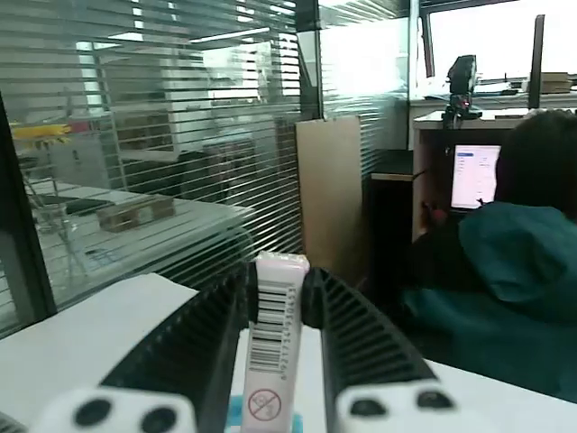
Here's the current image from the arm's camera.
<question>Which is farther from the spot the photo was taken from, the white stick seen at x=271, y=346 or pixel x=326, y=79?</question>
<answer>Pixel x=326, y=79.</answer>
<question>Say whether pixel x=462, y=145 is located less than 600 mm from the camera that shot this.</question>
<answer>No.</answer>
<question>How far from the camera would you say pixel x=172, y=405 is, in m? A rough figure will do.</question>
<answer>~0.07 m.</answer>
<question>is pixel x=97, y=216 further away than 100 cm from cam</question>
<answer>No.</answer>
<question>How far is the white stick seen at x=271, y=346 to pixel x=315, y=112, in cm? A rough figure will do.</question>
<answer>~114 cm.</answer>
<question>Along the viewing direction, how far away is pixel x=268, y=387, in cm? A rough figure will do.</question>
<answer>~14 cm.</answer>
